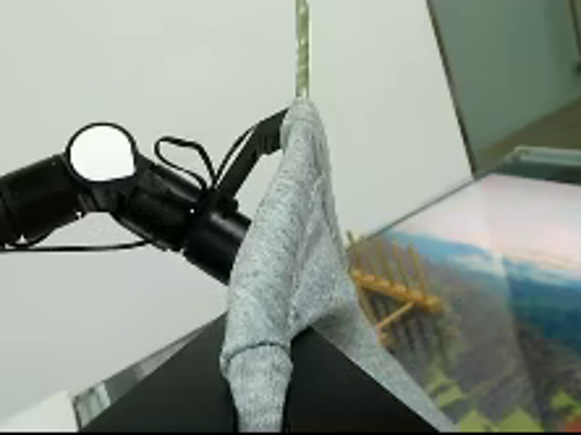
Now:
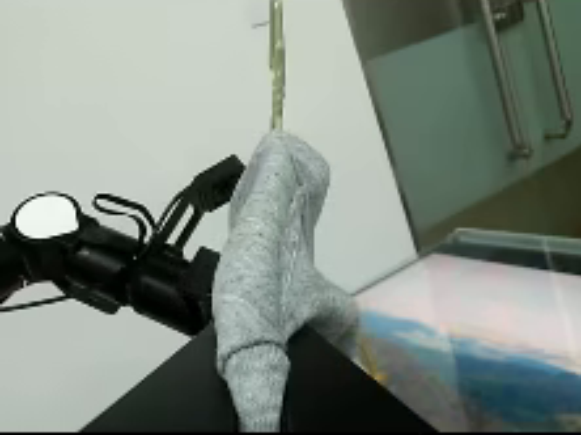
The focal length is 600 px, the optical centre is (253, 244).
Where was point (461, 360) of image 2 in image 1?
[519, 285]
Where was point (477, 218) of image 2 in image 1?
[539, 136]
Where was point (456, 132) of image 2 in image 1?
[520, 42]
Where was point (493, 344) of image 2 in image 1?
[554, 268]
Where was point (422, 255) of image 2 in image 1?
[479, 176]
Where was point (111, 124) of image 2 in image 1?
[154, 47]
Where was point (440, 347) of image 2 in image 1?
[498, 271]
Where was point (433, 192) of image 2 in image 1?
[491, 109]
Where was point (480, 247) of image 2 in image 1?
[542, 167]
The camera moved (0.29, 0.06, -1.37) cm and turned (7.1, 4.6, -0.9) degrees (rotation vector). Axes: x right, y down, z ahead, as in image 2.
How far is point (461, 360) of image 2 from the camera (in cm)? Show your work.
Same point in image 1: (519, 285)
Lens distortion: small
With the camera's turn undone = (519, 285) rotated by (-7.1, -4.6, 0.9) degrees = (466, 362)
Shift in x = 466 - 461 = 5 px, too small to triangulate
Estimated depth ~ 95.6 cm
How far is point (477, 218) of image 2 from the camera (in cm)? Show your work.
Same point in image 1: (539, 136)
Lens distortion: small
With the camera's turn undone = (539, 136) rotated by (-7.1, -4.6, 0.9) degrees = (479, 218)
Shift in x = 479 - 477 = 2 px, too small to triangulate
Estimated depth ~ 245.9 cm
